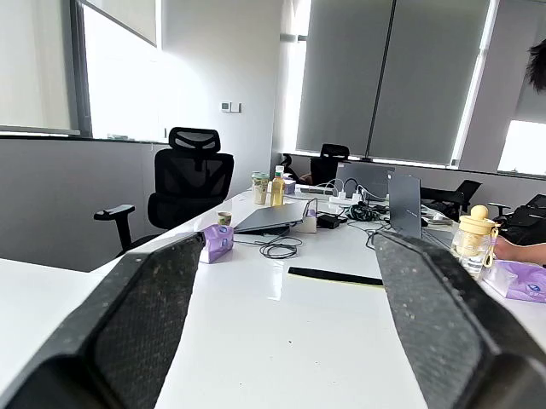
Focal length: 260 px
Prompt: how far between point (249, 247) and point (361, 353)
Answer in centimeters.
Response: 41.4 centimeters

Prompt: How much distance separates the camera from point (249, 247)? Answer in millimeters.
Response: 719 millimeters

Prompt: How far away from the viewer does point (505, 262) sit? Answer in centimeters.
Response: 60.7 centimeters

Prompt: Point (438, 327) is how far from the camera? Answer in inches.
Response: 2.3 inches

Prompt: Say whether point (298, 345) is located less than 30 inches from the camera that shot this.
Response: Yes

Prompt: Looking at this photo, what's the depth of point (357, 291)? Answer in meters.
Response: 0.548 meters

